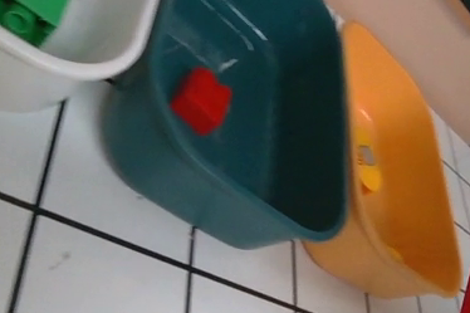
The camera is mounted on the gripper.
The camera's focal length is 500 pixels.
- Cutting the photo along a vertical line between the red lego @ [202, 101] and the green lego @ [29, 1], which half, left or right, would the green lego @ [29, 1] end up in? Answer in JSON.
- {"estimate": "left"}
- For someone standing across from the camera and looking straight back at it, is the red lego @ [202, 101] to the right or left of the green lego @ [29, 1]? Answer in JSON.
- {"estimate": "left"}
- If the photo is rotated 90 degrees clockwise, which ends up farther left: the green lego @ [29, 1] or the red lego @ [202, 101]? Answer in JSON.
- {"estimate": "the red lego"}
